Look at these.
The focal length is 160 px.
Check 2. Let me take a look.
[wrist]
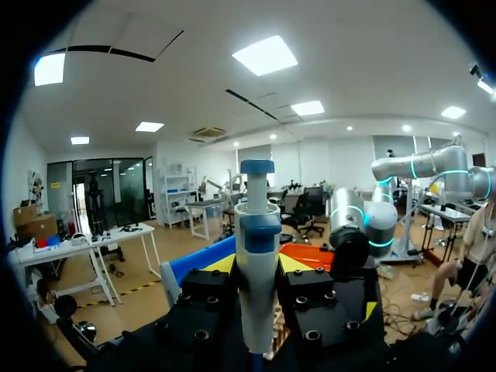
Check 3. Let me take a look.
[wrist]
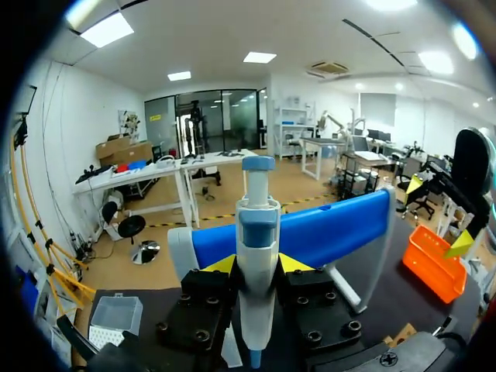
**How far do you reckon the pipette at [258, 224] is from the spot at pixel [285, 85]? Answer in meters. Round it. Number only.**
5.0

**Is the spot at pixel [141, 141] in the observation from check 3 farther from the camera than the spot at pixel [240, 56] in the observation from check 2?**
yes

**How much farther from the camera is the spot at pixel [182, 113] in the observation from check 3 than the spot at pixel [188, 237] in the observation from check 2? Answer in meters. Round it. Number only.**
1.2

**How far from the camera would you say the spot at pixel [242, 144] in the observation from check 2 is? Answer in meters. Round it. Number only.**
5.6

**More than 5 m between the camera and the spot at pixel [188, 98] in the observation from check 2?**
no

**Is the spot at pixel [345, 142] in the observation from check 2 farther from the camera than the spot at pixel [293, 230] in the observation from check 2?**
yes

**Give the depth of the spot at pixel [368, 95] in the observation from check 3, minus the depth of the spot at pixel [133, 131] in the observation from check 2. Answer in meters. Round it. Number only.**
1.0

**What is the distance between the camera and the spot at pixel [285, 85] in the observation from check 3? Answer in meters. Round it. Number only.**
3.9

